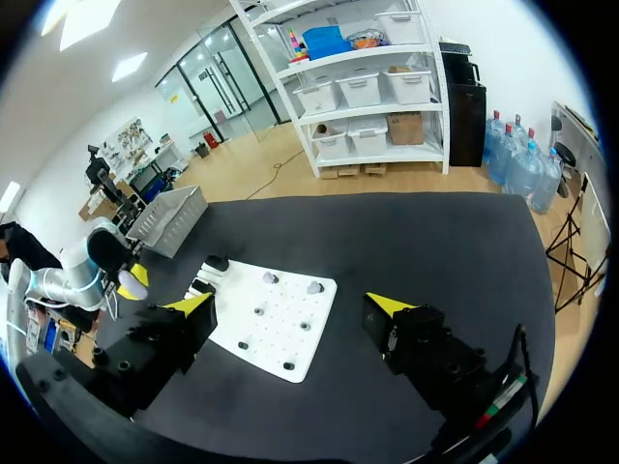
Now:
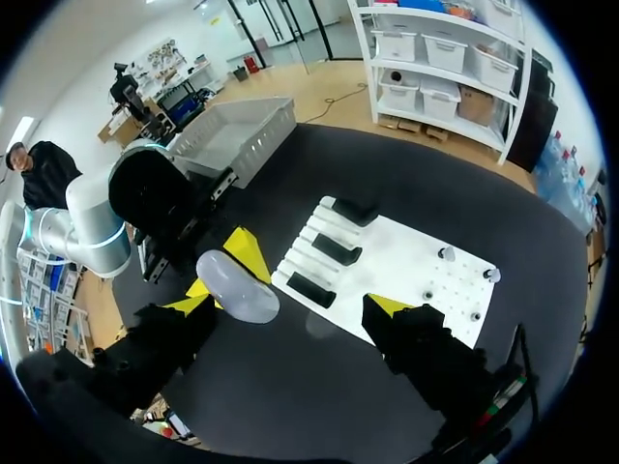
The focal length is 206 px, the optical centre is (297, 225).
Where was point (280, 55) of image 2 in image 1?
[236, 126]
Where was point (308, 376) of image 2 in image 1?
[194, 374]
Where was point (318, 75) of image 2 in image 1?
[269, 142]
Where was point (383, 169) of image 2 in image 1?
[249, 227]
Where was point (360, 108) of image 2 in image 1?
[304, 167]
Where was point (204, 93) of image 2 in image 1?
[171, 172]
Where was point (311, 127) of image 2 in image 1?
[216, 205]
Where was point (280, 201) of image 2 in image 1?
[189, 264]
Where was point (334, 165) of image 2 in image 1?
[220, 232]
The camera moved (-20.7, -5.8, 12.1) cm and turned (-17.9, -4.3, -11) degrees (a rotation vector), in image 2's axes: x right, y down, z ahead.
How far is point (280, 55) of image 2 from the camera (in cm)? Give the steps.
Match in image 1: (236, 126)
Lens distortion: too large to triangulate
Depth ≈ 290.5 cm
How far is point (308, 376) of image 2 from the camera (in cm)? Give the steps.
Match in image 1: (194, 374)
Lens distortion: too large to triangulate
Depth ≈ 20.5 cm
